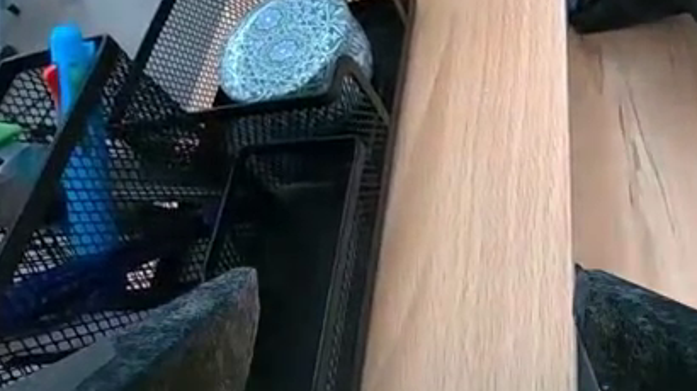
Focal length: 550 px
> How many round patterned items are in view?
There is one round patterned item.
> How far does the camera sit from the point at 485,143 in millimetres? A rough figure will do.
211
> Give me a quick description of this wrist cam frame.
A black mesh desk organizer holding pens and a round patterned blue-grey item sits beside a light wooden surface, with dark gripper fingers at the lower edges.
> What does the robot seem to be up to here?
It looks like the gripper is working around a desk organizer, possibly to pick something up or put something away, but the exact task isn't clear.
